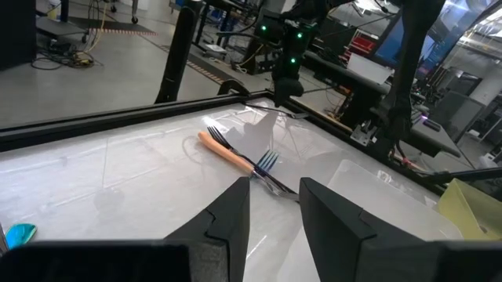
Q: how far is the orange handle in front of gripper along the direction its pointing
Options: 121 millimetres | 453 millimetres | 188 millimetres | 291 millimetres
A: 291 millimetres
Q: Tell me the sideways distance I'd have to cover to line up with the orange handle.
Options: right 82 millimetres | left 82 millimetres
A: left 82 millimetres
